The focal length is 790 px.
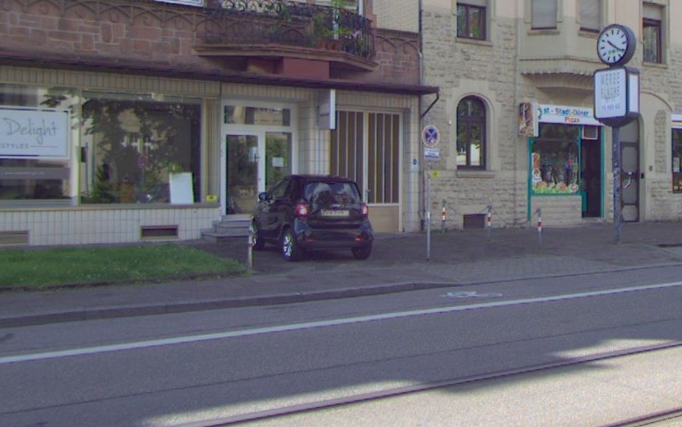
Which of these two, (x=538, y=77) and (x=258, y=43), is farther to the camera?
(x=538, y=77)

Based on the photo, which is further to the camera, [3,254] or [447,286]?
[3,254]

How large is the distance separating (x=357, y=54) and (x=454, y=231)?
4.81 meters

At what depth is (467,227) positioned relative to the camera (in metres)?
20.4

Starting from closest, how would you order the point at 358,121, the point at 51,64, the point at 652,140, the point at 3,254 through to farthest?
the point at 3,254 < the point at 51,64 < the point at 358,121 < the point at 652,140

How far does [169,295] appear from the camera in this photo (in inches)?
421

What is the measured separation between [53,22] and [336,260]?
25.4ft

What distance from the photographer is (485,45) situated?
21.9 m

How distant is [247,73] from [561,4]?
31.7ft

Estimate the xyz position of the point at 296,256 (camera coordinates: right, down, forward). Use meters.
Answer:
(-0.76, 0.72, 14.39)

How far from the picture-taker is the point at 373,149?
67.5 ft

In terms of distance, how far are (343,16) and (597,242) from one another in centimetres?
798

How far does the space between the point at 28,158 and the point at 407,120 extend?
30.6 feet

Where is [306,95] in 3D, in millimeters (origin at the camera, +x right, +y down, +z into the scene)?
(-800, -2763, 19248)

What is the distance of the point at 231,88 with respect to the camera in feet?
60.2

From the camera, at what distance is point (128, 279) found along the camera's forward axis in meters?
11.6

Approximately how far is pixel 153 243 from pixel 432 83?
8728 millimetres

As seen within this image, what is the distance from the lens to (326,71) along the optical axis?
19.6 metres

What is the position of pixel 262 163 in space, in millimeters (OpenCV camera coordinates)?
(-2111, -1326, 21952)

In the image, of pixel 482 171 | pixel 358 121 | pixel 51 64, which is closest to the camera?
pixel 51 64

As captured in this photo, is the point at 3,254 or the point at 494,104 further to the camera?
the point at 494,104

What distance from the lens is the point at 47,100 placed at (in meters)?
19.9

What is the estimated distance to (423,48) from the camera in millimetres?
20899
